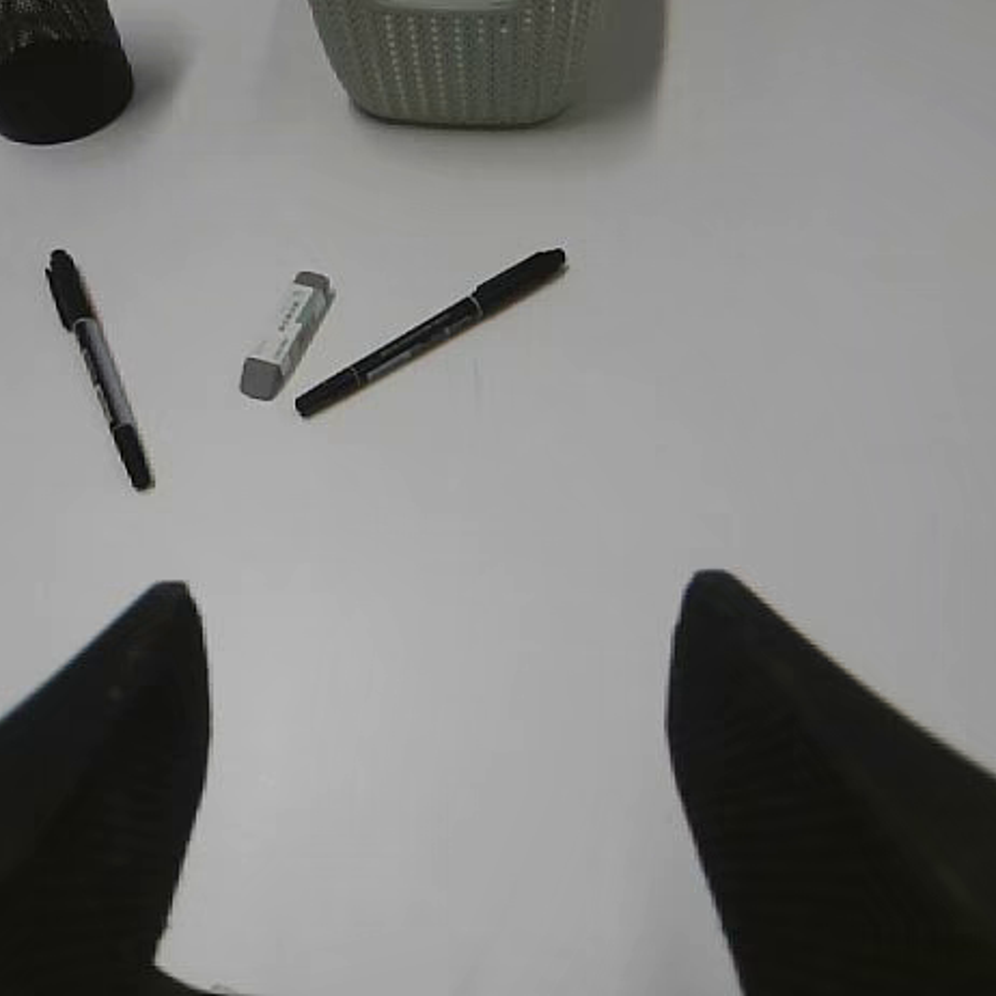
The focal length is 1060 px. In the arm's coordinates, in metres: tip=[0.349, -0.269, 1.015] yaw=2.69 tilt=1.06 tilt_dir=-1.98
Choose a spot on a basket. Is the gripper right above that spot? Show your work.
Basket: pixel (462, 37)
Going straight down, the gripper lands at: (503, 994)
Gap right in the image ≈ 0.003 m
Gap up in the image ≈ 0.370 m
Image right, in the arm's axes = (cos(yaw), sin(yaw)) = (cos(2.69), sin(2.69)) = (-0.900, 0.436)
Image up, in the arm's axes = (-sin(yaw), cos(yaw)) = (-0.436, -0.900)
Move = gap right × image right + gap up × image up = 0.003 × (-0.900, 0.436) + 0.370 × (-0.436, -0.900) = (-0.164, -0.332) m
New position = tip + move = (0.349, -0.269) + (-0.164, -0.332) = (0.185, -0.601) m
Distance to move = √((-0.164)² + (-0.332)²) = 0.370 m
Lined up (within 0.02 m)? 0.370 ≥ 0.02, so no
